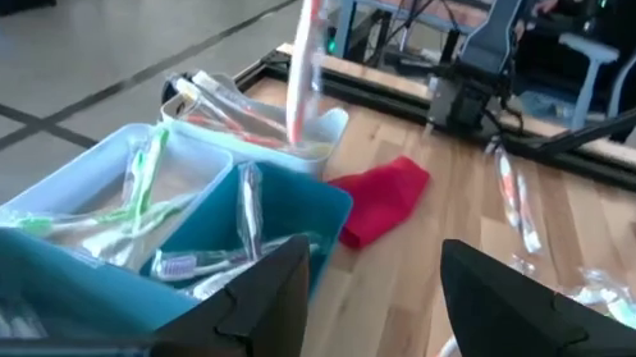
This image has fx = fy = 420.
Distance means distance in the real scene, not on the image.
[INFO] range pixel 79,328 to pixel 36,36: 120 inches.
[INFO] distant one of pixel 205,106, pixel 77,77: Pixel 77,77.
[INFO] estimated depth of pixel 361,159: 24 inches.
[INFO] extra camera distance pixel 405,275 compared to pixel 79,328: 4 inches.
[INFO] pixel 36,36 or pixel 4,282 nearer camera: Pixel 4,282.
